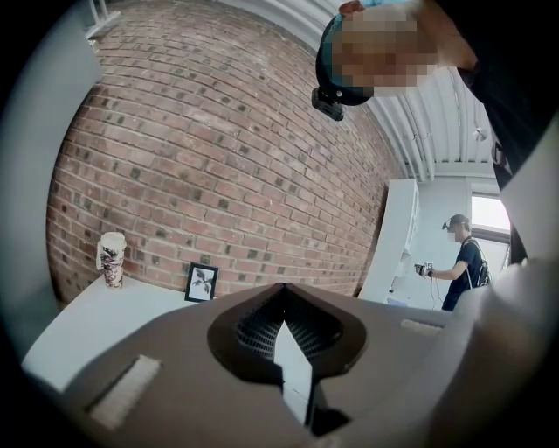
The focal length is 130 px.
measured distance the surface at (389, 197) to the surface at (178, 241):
1.559 meters
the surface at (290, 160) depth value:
0.583 meters
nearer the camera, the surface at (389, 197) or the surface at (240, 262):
the surface at (240, 262)
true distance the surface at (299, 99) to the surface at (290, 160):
0.372 meters
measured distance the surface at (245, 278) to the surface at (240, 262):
0.084 meters
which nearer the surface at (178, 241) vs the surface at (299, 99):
the surface at (178, 241)
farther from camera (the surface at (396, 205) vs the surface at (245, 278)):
the surface at (396, 205)
